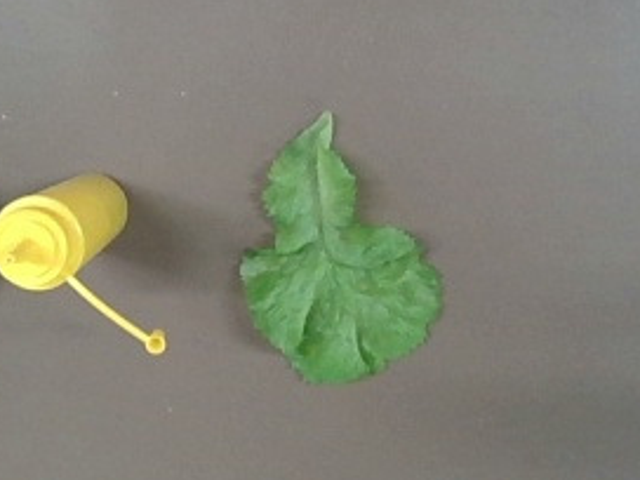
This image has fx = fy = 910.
Is the spot at pixel (x=532, y=208) less than 1000mm from the camera?
yes

How far is the spot at pixel (x=532, y=208) away from the yellow squeeze bottle at (x=62, y=236)?
305mm

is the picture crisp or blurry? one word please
blurry

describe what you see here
a green, frilly-edged leaf that looks like lettuce lies on a plain grayish-brown surface. to its left is a yellow squeeze bottle lying on its side, with its cap strap sticking out. the rest of the surface is mostly bare.

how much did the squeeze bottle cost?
i can't tell what it cost from a photo.

How far apart, point to point, are the green lettuce leaf at (x=337, y=274) and the spot at pixel (x=1, y=281)?
Somewhere around 220mm.

Where along the depth axis is the spot at pixel (x=43, y=97), counting from the camera?
About 567mm from the camera.

